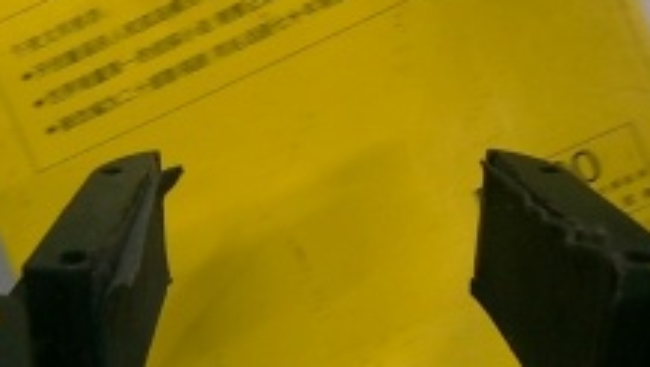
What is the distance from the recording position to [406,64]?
142 millimetres

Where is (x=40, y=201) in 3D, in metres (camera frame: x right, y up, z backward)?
(-0.061, -0.004, -0.134)

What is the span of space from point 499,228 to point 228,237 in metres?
0.064

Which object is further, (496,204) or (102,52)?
(102,52)

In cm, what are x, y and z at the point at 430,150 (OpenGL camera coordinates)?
(2.3, 0.7, -14.4)

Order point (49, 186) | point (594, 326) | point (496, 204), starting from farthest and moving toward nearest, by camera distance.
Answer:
point (49, 186), point (496, 204), point (594, 326)

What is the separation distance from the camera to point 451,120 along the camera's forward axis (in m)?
0.144

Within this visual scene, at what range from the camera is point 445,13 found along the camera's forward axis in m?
0.142

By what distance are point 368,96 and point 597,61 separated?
0.168ft

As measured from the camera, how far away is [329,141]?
0.141 metres

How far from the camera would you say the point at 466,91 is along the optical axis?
144mm

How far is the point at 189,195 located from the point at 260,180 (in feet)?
0.052

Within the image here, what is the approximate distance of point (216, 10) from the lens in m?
0.137

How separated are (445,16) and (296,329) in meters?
0.076

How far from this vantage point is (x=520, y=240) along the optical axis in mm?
90

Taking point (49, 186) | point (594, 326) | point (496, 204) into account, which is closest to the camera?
point (594, 326)

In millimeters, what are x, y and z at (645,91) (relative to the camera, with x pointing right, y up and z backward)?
(70, 21, -148)

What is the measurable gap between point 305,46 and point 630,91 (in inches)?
2.85

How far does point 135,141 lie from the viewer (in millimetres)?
136

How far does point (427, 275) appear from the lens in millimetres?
146

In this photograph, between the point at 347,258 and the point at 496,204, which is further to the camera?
the point at 347,258

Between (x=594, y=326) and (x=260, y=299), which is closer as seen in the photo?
(x=594, y=326)
